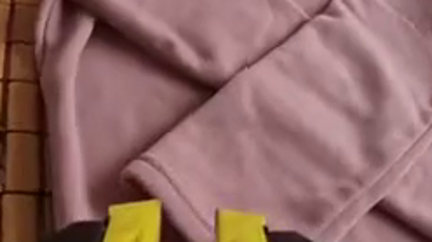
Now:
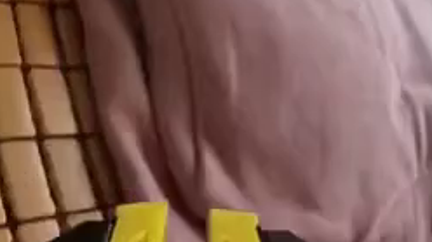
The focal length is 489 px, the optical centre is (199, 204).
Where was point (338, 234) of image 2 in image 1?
out of view
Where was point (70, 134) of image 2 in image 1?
out of view
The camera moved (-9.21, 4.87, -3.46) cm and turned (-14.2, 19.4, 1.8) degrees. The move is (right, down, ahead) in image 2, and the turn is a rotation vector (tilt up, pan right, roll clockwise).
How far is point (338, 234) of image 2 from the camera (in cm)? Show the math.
Match in image 1: out of view, so can't triangulate
Depth by eye ≈ 30.7 cm
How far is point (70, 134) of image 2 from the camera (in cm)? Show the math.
Match in image 1: out of view, so can't triangulate
Depth by eye ≈ 24.6 cm
